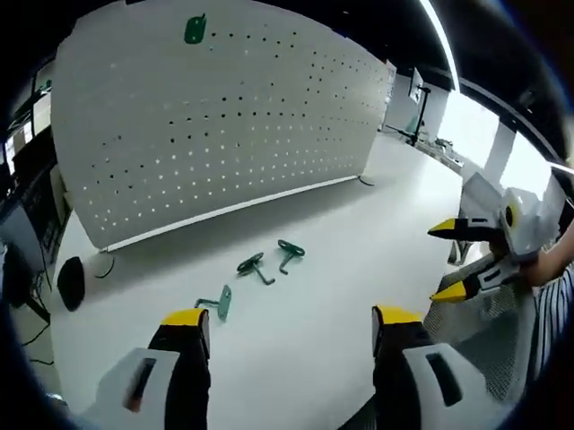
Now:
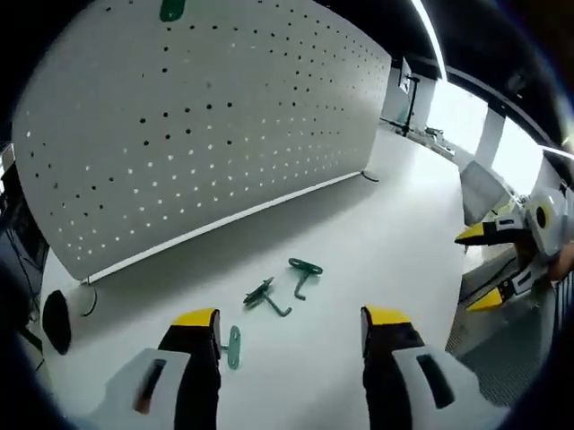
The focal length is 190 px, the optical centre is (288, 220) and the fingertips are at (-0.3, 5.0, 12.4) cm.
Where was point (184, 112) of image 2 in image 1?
[203, 118]
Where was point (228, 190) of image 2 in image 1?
[234, 183]
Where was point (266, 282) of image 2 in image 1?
[257, 256]
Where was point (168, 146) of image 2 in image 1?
[188, 144]
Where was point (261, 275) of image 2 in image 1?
[254, 251]
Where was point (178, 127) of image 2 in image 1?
[198, 130]
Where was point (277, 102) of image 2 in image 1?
[283, 113]
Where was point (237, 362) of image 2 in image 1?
[225, 313]
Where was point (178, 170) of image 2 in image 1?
[195, 164]
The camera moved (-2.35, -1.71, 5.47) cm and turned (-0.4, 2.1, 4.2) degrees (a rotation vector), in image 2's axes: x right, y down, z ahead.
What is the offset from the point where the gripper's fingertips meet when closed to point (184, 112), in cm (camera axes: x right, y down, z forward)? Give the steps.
Same point in image 1: (203, 118)
Lens distortion: too large to triangulate
Depth ≈ 15.8 cm
Right of the camera ≈ -11.3 cm
Down from the camera ≈ -11.7 cm
Offset = (right, down, depth) − fingertips = (-11.3, -11.7, 15.8) − (-0.3, 5.0, 12.4) = (-11.0, -16.7, 3.4) cm
Between the fingers? no
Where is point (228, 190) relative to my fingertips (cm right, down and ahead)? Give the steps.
Same point in image 1: (234, 183)
Lens distortion: small
Corrected for the turn = (234, 183) rotated by (0.4, -2.1, -4.2) degrees = (224, 186)
Disparity in x = 224 − 228 = -4 px, too small to triangulate
Depth ≈ 26.2 cm
Right of the camera ≈ -8.7 cm
Down from the camera ≈ -4.4 cm
Offset = (right, down, depth) − fingertips = (-8.7, -4.4, 26.2) − (-0.3, 5.0, 12.4) = (-8.4, -9.4, 13.8) cm
Between the fingers? no
